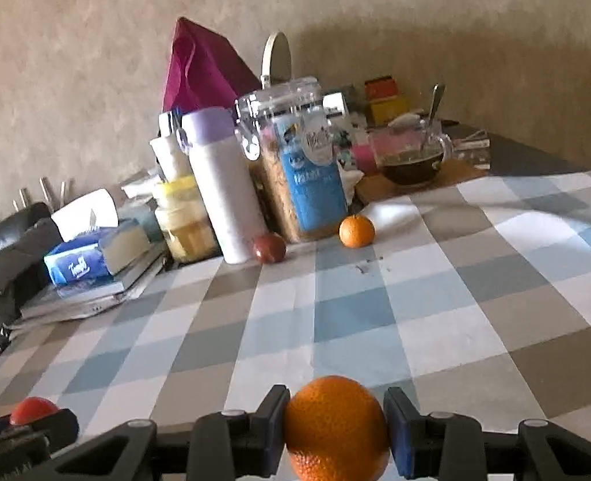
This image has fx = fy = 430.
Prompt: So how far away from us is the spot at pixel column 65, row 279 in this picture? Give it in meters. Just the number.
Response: 0.635

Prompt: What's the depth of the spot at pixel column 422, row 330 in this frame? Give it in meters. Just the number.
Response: 0.295

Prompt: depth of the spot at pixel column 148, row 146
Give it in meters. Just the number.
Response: 1.664

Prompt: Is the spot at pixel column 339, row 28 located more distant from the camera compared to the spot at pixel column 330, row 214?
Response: yes

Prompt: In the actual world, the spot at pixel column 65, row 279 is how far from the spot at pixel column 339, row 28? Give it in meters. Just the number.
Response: 1.308

